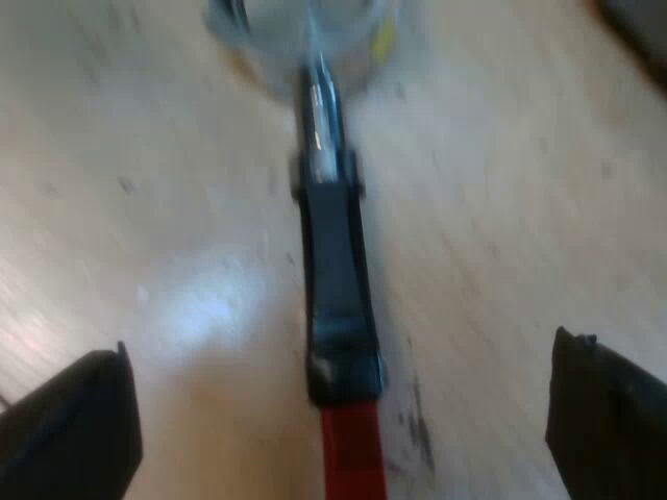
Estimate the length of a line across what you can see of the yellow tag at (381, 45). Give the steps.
Real size ≈ 1.4 cm
Edges: (375, 59), (393, 22)
Size in pixels = √((393 − 375)² + (59 − 22)²) = 41 px
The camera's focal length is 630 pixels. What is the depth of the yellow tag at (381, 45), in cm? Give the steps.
Distance = focal length × real size ÷ size in pixels = 630 × 1.4 ÷ 41 = 21.5 cm
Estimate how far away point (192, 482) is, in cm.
22.1
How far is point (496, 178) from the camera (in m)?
0.239
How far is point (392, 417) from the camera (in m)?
0.231
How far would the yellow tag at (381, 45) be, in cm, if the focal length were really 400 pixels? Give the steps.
Distance = focal length × real size ÷ size in pixels = 400 × 1.4 ÷ 41 = 13.7 cm
